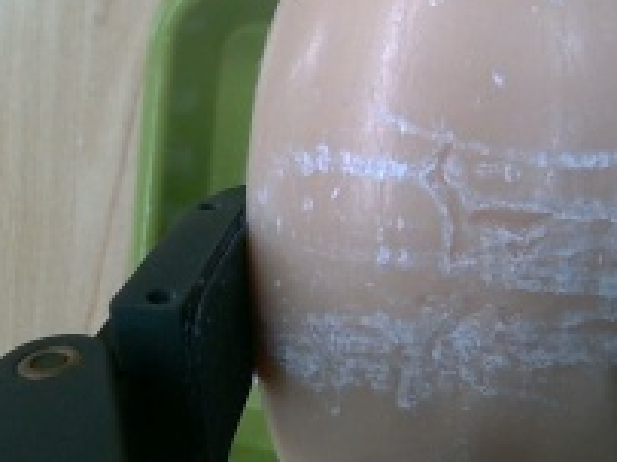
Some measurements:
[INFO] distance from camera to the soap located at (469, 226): 6.7 cm
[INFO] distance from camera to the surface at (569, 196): 6.6 cm
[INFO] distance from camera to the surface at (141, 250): 16.1 cm
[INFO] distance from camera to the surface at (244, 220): 8.9 cm
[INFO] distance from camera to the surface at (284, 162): 7.5 cm
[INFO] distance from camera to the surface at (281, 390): 8.1 cm
